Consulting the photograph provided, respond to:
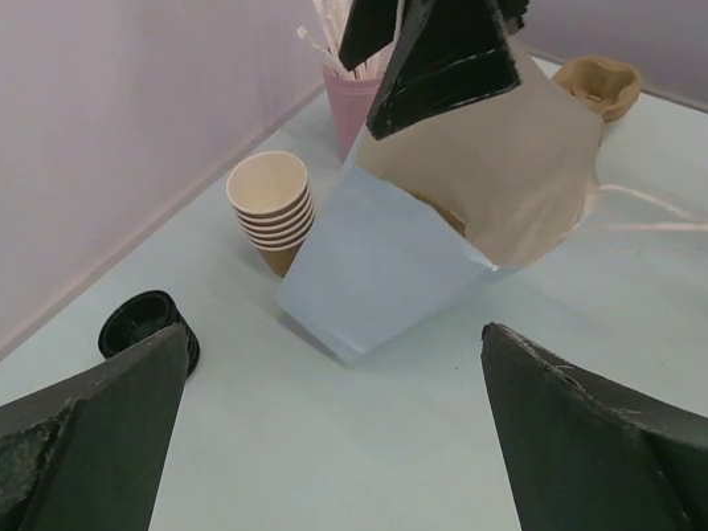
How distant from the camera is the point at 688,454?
0.064 metres

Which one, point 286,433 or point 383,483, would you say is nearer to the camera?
point 383,483

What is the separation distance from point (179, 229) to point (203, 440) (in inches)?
12.38

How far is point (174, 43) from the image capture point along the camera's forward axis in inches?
25.76

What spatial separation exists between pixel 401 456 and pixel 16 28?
1.910ft

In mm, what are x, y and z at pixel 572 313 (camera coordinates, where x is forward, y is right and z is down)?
(582, 244, 54)

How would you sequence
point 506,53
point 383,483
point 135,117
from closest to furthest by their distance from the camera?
point 506,53, point 383,483, point 135,117

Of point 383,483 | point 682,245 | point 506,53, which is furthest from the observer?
point 682,245

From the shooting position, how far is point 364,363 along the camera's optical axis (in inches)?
22.72

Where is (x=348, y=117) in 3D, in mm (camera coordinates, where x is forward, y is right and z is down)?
(677, -7, -192)

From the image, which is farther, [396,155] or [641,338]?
[641,338]

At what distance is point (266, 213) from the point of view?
53.1 centimetres

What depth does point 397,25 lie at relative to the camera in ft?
1.107

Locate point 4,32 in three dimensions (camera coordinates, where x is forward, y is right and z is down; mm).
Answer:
(509, -351, -234)

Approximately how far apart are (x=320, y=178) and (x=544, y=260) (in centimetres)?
32.8

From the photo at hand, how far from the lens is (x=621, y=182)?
67.9cm

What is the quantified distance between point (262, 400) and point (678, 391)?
429mm

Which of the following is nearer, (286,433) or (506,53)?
(506,53)

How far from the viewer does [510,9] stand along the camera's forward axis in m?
0.272

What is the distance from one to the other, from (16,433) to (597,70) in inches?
31.94

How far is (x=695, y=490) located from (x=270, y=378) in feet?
1.790

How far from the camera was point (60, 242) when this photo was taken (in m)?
0.663

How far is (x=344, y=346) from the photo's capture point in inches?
21.24
